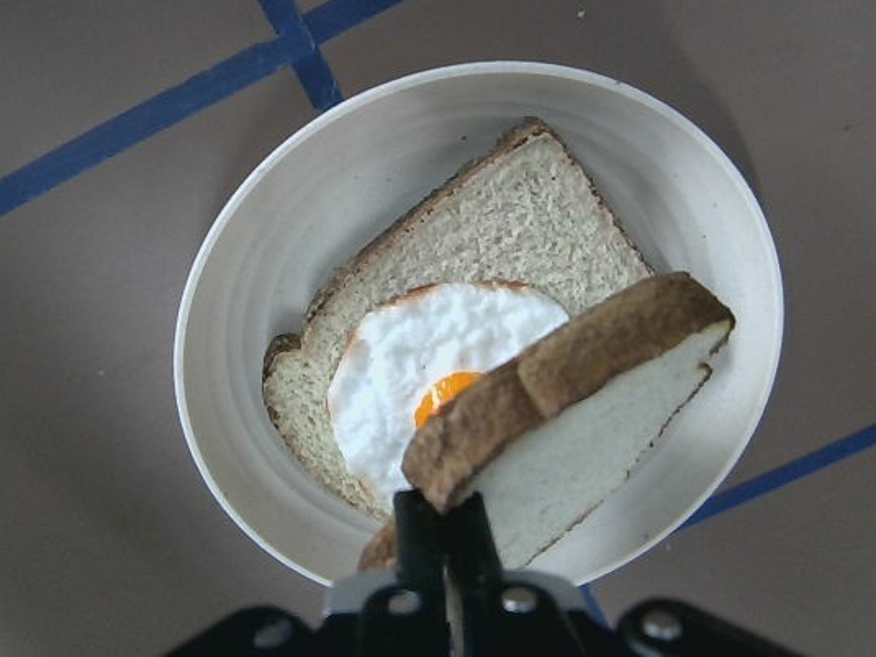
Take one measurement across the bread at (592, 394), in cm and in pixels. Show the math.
Real size ≈ 6.5 cm
Edges: (479, 492), (711, 293)
Size in the image = √((711 - 479)² + (492 - 293)²) = 306 px
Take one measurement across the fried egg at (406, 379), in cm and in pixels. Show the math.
Real size ≈ 7.8 cm
Edges: (341, 449), (499, 281)
Size in the image = √((499 - 341)² + (449 - 281)²) = 231 px
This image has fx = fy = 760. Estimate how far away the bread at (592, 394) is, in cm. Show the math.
Depth = focal length · real size / size in the image = 760 · 6.5 / 306 = 16.1 cm
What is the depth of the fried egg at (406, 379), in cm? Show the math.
Depth = focal length · real size / size in the image = 760 · 7.8 / 231 = 25.7 cm
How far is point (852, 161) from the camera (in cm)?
26.0
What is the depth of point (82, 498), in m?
0.285
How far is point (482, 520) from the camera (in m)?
0.143
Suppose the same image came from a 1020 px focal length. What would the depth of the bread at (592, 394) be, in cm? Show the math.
Depth = focal length · real size / size in the image = 1020 · 6.5 / 306 = 21.7 cm
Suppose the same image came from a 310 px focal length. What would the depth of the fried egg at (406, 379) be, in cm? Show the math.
Depth = focal length · real size / size in the image = 310 · 7.8 / 231 = 10.5 cm
